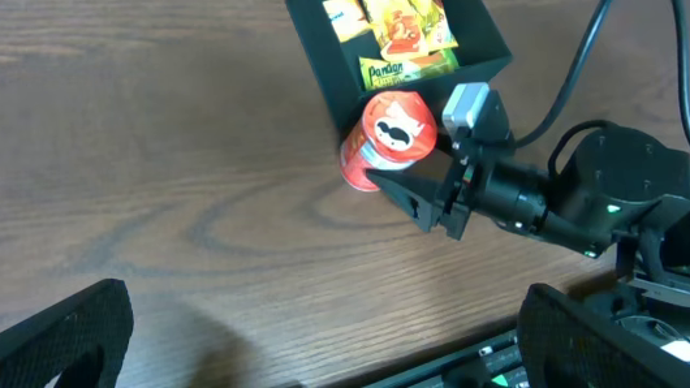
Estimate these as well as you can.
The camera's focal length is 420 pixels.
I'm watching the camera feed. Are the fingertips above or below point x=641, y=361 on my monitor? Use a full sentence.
The fingertips appear above point x=641, y=361 in the frame.
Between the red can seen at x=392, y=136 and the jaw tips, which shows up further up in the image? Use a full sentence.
The red can seen at x=392, y=136 is further up in the image.
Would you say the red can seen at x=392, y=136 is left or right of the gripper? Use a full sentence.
In the photo, the red can seen at x=392, y=136 is found to the right of the gripper.
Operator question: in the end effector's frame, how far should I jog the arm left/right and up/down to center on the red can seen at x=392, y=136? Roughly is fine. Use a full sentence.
Aligning the claw with the red can seen at x=392, y=136 in the tool frame takes 2 inches right and 3 inches down.
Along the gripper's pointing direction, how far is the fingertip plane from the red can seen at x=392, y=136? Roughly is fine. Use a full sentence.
The approach-axis offset between the TCP and the red can seen at x=392, y=136 is 11 inches.
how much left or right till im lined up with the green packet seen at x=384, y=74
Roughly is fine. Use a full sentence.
The left/right displacement of the green packet seen at x=384, y=74 relative to the tool tip is 3 inches right.
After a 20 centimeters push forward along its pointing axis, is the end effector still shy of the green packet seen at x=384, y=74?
yes
